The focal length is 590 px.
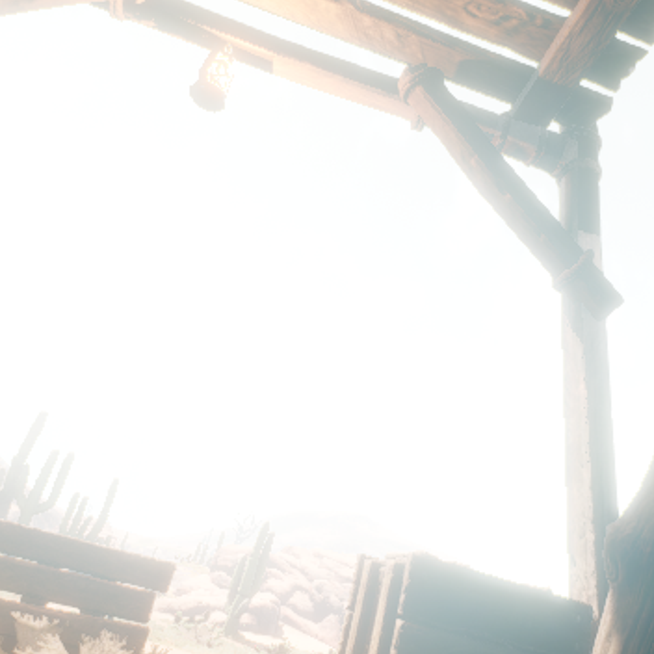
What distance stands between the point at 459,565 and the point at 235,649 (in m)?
13.0

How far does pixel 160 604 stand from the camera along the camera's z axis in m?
22.2

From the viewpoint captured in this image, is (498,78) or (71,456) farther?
(71,456)

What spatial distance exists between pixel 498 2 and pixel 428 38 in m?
0.54

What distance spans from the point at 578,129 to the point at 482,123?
761 millimetres

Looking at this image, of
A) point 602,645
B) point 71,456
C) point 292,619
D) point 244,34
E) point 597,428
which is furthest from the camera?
point 292,619

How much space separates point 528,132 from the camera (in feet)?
14.4

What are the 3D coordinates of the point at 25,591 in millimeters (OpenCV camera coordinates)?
(-1907, 1699, 3878)

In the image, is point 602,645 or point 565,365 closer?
point 602,645

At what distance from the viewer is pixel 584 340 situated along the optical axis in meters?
3.66

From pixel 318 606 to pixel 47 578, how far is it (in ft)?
92.4

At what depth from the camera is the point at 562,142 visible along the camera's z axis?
14.4ft

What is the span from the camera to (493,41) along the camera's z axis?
4097 mm

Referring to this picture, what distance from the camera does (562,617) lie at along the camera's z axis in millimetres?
2848

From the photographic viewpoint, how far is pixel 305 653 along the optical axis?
1810 centimetres

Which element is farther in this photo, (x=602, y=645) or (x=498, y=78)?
(x=498, y=78)

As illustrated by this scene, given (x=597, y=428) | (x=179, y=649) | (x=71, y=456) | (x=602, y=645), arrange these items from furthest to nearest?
(x=71, y=456) → (x=179, y=649) → (x=597, y=428) → (x=602, y=645)

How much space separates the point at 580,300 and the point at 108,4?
375 cm

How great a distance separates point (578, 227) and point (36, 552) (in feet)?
13.9

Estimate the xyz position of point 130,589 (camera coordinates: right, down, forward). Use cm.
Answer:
(-128, 175, 398)

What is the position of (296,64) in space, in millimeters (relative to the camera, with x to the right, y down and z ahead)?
(-196, -1853, 4317)

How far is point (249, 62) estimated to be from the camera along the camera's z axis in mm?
4406

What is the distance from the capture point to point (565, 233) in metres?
3.86
